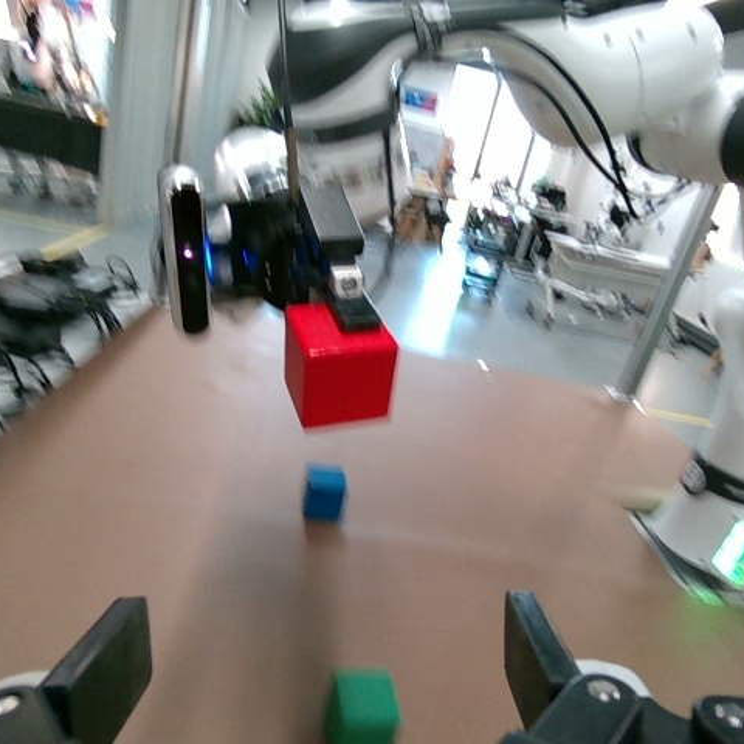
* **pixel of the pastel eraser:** Not in frame
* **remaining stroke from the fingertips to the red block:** 13 centimeters
